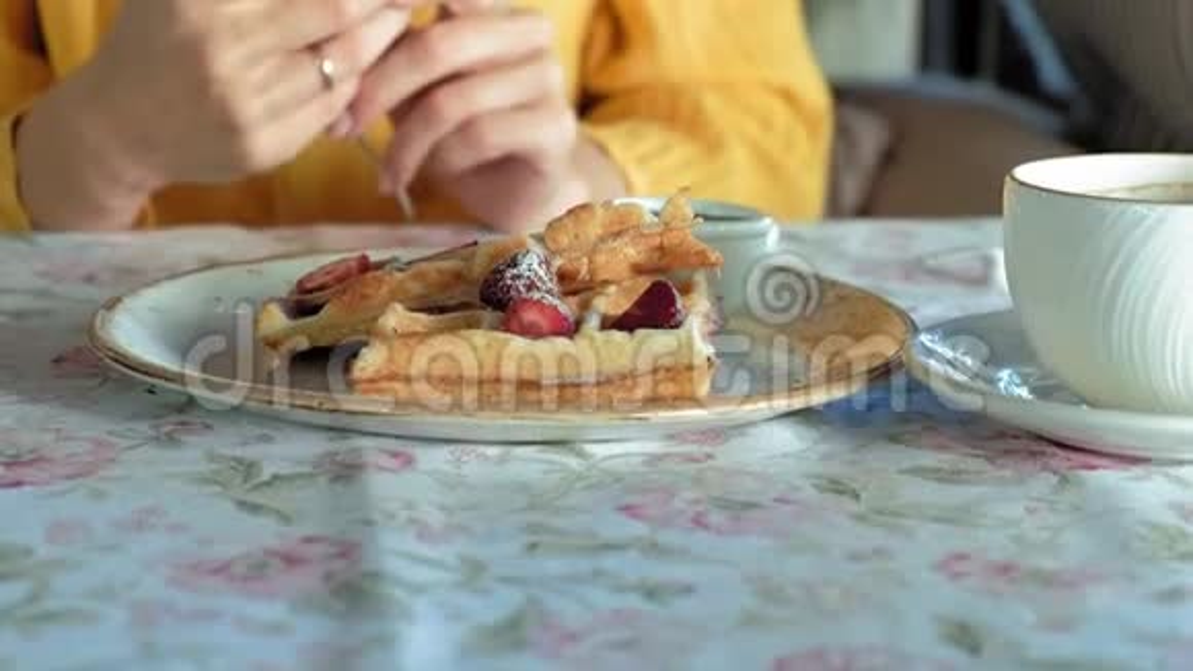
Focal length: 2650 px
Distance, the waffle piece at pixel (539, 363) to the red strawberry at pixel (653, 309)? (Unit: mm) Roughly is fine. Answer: 51
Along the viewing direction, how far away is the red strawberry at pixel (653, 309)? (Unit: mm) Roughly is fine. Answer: 852
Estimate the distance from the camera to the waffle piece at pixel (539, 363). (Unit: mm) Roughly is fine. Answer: 819
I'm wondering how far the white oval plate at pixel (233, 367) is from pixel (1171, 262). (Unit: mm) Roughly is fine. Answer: 311
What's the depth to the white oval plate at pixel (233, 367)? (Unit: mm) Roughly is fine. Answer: 886
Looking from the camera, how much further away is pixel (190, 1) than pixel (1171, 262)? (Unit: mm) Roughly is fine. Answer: 401
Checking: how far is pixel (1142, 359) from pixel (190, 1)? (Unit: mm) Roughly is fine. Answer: 539
